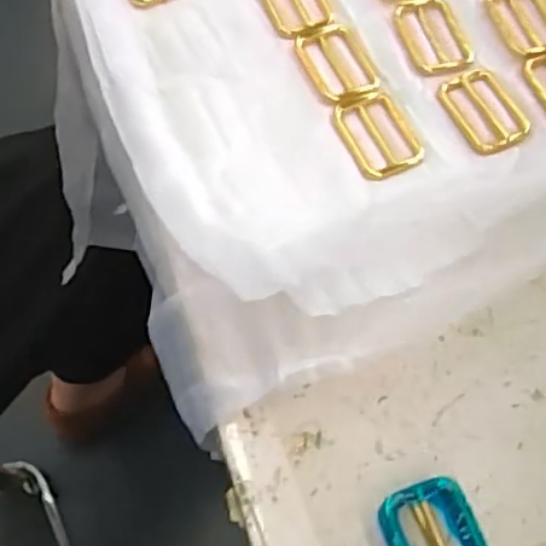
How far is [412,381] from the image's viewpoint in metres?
0.29

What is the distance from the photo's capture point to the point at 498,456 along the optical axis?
0.28 meters

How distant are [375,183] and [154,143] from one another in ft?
0.33

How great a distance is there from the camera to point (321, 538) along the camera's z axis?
0.26 metres

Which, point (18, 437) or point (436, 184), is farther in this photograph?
point (18, 437)

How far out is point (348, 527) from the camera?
26.6cm

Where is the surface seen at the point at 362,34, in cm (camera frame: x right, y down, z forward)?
(4.5, -11.9, 36.5)

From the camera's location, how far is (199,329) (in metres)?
0.29

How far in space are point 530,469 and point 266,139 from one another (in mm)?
181

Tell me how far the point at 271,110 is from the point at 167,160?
56 mm

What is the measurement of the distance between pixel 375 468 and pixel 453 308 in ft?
0.23

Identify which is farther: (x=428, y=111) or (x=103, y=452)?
(x=103, y=452)

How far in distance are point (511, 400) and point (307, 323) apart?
3.46 inches

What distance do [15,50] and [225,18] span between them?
197.8 cm

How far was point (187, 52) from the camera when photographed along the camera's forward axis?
0.36 meters

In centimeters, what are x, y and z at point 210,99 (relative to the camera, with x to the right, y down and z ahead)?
(-2.9, -8.2, 34.8)

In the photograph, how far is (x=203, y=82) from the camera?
35.1 centimetres

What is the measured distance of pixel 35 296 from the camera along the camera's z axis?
1.759 feet

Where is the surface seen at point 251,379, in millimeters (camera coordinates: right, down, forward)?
(-8, 41, 280)

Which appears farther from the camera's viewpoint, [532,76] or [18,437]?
[18,437]

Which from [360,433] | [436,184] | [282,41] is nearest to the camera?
[360,433]

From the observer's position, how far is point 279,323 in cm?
28.9

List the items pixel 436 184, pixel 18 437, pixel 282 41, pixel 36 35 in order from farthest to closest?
1. pixel 36 35
2. pixel 18 437
3. pixel 282 41
4. pixel 436 184
